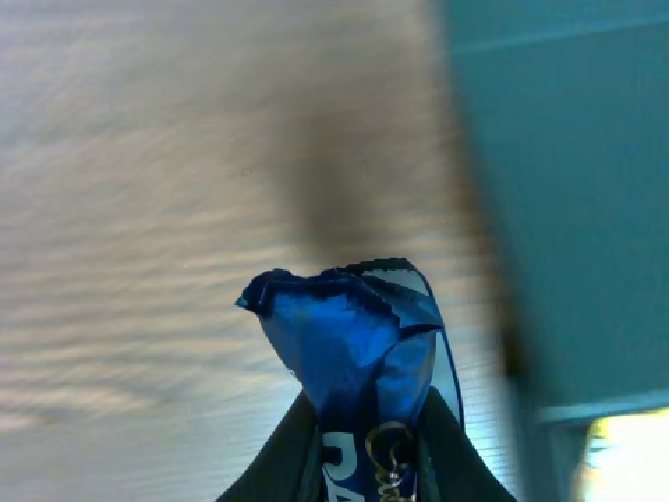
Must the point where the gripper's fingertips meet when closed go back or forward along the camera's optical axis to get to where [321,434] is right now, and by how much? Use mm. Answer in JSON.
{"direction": "back", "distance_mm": 22}

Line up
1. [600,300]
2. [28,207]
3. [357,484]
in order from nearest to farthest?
[357,484], [600,300], [28,207]

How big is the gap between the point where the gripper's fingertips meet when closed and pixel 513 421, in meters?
0.153

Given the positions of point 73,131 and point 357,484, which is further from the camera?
point 73,131

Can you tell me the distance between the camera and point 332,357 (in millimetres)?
73

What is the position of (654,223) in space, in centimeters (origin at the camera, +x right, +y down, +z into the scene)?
(12.3, -1.0, 16.4)

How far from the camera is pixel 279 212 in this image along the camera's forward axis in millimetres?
233

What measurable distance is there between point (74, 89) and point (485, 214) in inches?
8.88

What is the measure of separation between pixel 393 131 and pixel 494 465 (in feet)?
0.565

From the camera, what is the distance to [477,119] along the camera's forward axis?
8.02 inches

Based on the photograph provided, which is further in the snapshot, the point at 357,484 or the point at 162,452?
the point at 162,452

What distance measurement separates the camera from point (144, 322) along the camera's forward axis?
9.27 inches

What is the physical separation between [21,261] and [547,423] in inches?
10.13

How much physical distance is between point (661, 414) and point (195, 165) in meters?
0.233

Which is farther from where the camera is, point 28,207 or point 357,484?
point 28,207

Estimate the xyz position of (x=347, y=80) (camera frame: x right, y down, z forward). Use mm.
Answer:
(7, -89, 235)

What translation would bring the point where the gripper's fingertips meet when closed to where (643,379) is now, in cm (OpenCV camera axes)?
(9.4, 0.8, 4.4)

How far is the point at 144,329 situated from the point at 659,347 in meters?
0.225

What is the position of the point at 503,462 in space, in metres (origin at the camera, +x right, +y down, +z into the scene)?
(0.082, 0.103, 0.213)

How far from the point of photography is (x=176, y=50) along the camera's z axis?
0.245 meters

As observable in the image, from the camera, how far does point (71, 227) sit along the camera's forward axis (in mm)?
243

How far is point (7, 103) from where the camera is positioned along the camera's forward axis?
9.92 inches

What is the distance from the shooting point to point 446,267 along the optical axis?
223 millimetres

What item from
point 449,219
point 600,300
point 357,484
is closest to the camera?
point 357,484

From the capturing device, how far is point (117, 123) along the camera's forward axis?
0.245m

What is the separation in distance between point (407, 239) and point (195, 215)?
0.109 metres

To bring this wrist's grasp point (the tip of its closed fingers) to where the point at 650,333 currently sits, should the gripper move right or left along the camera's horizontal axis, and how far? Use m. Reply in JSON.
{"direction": "right", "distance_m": 0.101}
